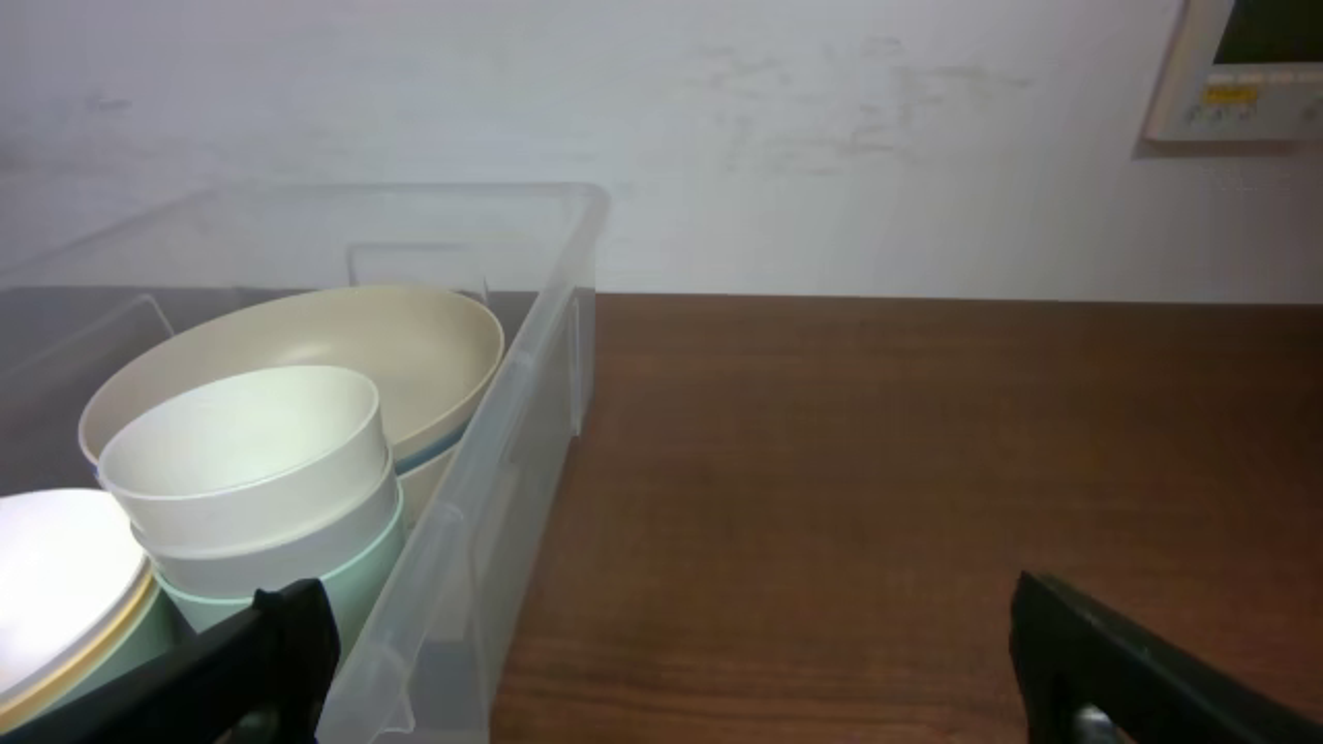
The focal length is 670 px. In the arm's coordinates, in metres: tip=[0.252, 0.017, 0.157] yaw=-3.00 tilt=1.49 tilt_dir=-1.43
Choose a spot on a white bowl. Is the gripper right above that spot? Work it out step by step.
White bowl: at (255, 455)
Going straight down, the gripper lands: below the image
Offset right in the image: about -0.163 m
Offset up in the image: about 0.148 m
Image right, in the arm's axes = (cos(yaw), sin(yaw)) = (cos(-3.00), sin(-3.00)) = (-0.990, -0.141)
Image up, in the arm's axes = (-sin(yaw), cos(yaw)) = (0.141, -0.990)
Move = offset right * image right + offset up * image up = -0.163 * (-0.990, -0.141) + 0.148 * (0.141, -0.990) = (0.182, -0.124) m
Goal = tip + move = (0.252, 0.017) + (0.182, -0.124) = (0.434, -0.107) m
Length of the move = sqrt(0.182^2 + (-0.124)^2) = 0.220 m
Lined up (within 0.02 m)? 0.220 >= 0.02, so no
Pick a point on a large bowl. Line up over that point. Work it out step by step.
Large bowl: at (410, 333)
Going straight down, the gripper lands: below the image
Offset right in the image: about -0.162 m
Offset up in the image: about 0.319 m
Image right, in the arm's axes = (cos(yaw), sin(yaw)) = (cos(-3.00), sin(-3.00)) = (-0.990, -0.141)
Image up, in the arm's axes = (-sin(yaw), cos(yaw)) = (0.141, -0.990)
Move = offset right * image right + offset up * image up = -0.162 * (-0.990, -0.141) + 0.319 * (0.141, -0.990) = (0.205, -0.293) m
Goal = tip + move = (0.252, 0.017) + (0.205, -0.293) = (0.457, -0.276) m
Length of the move = sqrt(0.205^2 + (-0.293)^2) = 0.358 m
Lined up to begin with (within 0.02 m)? 0.358 >= 0.02, so no
